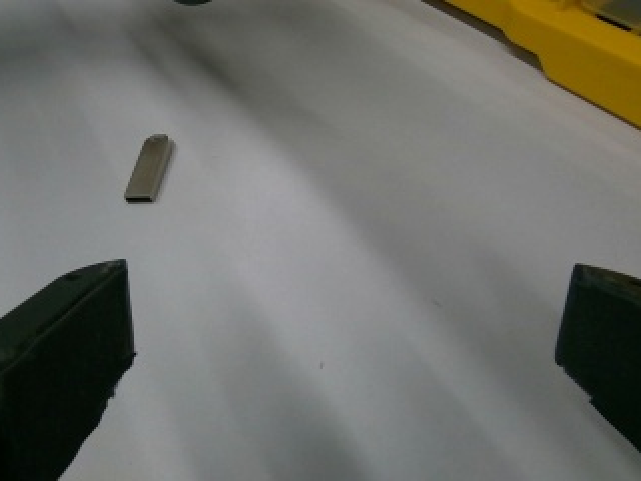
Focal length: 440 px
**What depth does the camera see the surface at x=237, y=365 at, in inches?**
5.6

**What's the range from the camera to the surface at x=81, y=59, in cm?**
25.6

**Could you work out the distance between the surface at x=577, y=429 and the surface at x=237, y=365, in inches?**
3.9

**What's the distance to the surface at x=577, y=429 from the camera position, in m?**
0.122

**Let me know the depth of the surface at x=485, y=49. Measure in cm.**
21.7

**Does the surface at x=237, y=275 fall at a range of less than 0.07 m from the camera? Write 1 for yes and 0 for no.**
0

